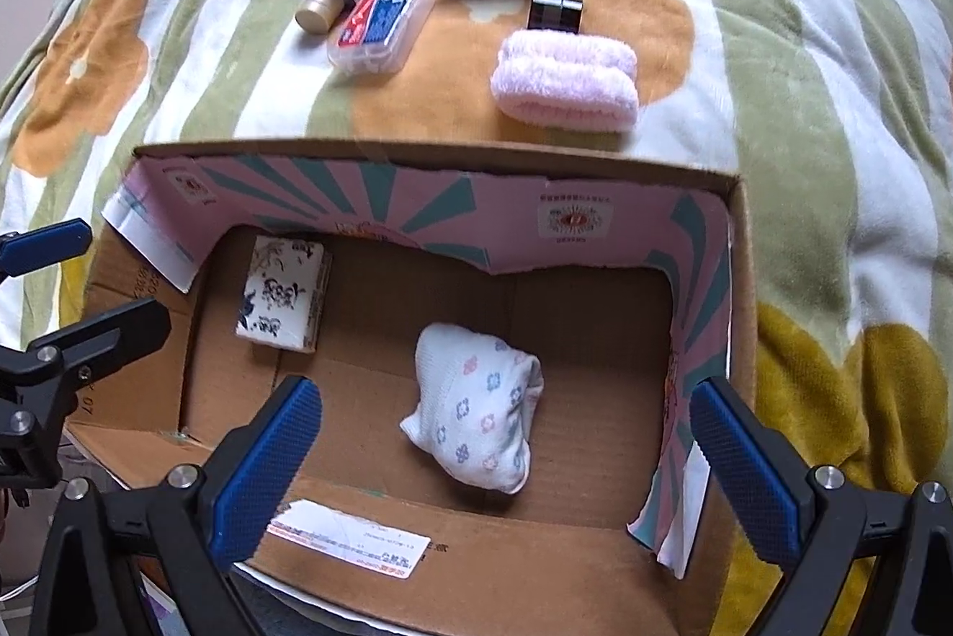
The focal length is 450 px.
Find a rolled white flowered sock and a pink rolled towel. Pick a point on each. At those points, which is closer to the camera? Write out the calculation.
Rolled white flowered sock: at (477, 407), depth ≈ 18.1 cm
Pink rolled towel: at (565, 81), depth ≈ 21.3 cm
Compare the depths: 18.1 < 21.3
Answer: rolled white flowered sock
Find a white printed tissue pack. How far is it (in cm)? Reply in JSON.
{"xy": [282, 292], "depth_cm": 21.9}
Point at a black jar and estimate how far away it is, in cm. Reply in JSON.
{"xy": [555, 13], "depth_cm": 23.2}
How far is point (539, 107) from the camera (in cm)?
22.3
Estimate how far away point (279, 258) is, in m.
0.223
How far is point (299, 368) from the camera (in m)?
0.222
